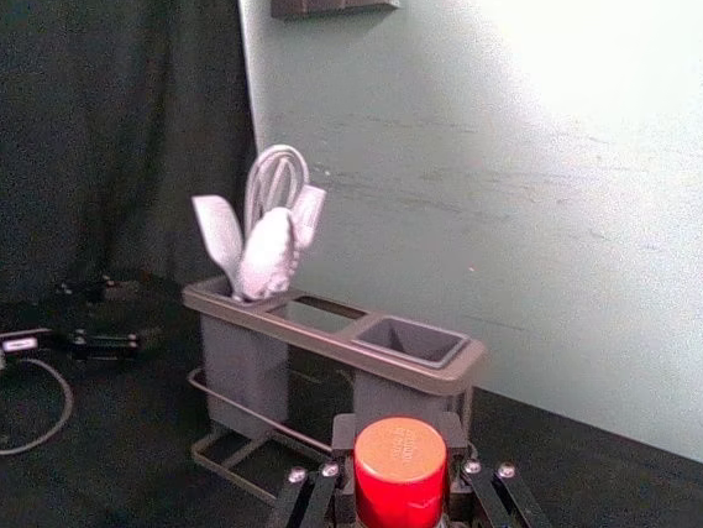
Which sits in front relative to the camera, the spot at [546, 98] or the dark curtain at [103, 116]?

The spot at [546, 98]

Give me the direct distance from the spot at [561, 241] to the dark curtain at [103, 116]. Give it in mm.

806 millimeters

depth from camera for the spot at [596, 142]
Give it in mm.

697 millimeters

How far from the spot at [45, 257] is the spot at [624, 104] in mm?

956 millimeters

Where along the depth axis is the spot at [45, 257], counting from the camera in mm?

847 millimeters

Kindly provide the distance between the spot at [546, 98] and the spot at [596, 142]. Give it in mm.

99 millimeters

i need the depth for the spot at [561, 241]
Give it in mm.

761 millimeters

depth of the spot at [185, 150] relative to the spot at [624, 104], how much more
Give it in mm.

305 millimeters

